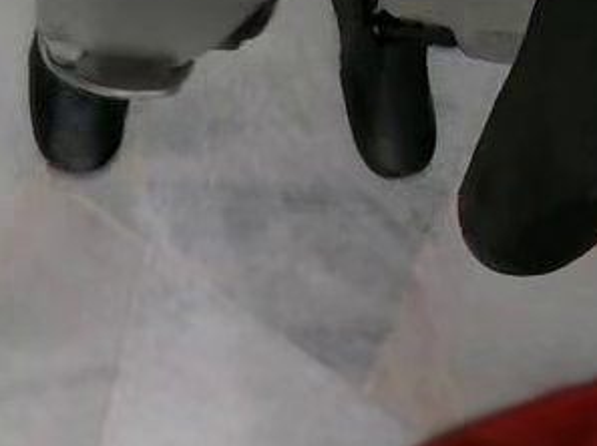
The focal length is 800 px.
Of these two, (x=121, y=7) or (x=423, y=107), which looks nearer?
(x=121, y=7)

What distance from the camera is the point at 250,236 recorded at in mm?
637

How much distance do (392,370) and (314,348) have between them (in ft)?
0.232

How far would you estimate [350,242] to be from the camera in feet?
2.169

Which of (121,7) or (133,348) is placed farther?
(133,348)

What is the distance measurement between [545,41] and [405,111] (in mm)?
558

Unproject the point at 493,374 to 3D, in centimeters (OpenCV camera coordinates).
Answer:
(16.5, 13.1, 69.3)

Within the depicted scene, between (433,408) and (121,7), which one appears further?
(433,408)

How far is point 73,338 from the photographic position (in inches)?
23.45

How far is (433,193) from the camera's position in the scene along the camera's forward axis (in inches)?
26.89

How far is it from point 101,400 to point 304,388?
6.45 inches

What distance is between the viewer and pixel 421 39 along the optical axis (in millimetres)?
617

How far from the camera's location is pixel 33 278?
0.589m

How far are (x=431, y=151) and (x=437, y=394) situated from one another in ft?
0.665

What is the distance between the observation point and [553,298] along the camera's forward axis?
0.712 metres

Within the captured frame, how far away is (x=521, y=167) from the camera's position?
0.301ft

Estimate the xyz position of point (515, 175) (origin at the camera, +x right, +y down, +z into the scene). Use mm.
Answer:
(24, -5, 93)

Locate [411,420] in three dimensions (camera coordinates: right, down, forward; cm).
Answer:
(9.4, 16.7, 67.1)

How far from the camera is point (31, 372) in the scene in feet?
1.924

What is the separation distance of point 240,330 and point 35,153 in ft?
0.690

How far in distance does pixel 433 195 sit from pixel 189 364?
0.807 feet
